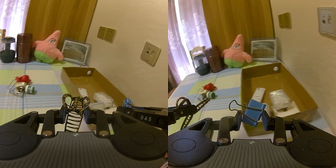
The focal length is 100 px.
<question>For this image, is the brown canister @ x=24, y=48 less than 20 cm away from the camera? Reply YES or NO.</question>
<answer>NO.</answer>
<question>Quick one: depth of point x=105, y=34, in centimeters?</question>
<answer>57.2 cm.</answer>
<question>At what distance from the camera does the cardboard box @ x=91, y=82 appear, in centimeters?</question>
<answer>55.9 cm.</answer>
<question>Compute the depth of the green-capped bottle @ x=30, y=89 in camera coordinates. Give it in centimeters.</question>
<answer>33.8 cm.</answer>
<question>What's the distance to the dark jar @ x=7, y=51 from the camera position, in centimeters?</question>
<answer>45.5 cm.</answer>
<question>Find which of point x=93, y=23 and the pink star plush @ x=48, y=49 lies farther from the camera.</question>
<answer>Point x=93, y=23.</answer>
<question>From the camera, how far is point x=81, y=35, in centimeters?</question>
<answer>73.0 cm.</answer>
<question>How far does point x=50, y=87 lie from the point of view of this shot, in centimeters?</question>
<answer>42.7 cm.</answer>
